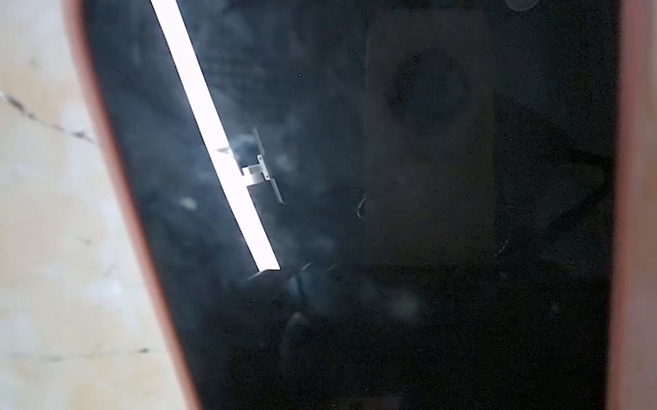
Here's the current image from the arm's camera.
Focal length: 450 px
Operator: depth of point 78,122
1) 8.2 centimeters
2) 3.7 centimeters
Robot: 1)
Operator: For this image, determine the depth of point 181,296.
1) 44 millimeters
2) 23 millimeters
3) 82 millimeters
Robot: 3)
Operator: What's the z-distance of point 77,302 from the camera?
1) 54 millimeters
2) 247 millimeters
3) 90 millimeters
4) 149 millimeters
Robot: 3)
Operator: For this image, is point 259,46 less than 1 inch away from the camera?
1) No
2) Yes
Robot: 1)
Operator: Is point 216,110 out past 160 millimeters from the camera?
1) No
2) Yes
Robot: 1)
